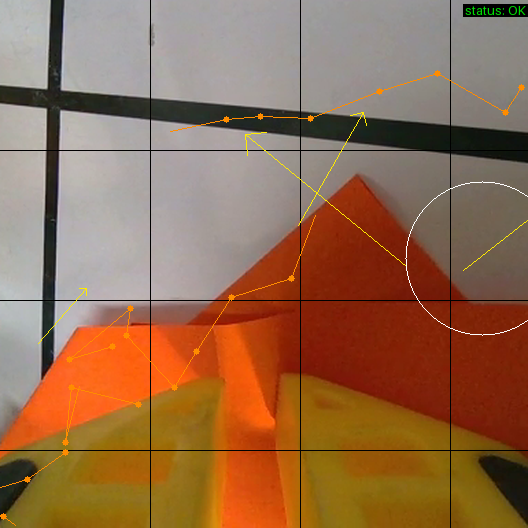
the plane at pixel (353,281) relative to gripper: Right by 0.6 inches / up by 1.0 inches / forward by 0.0 inches.
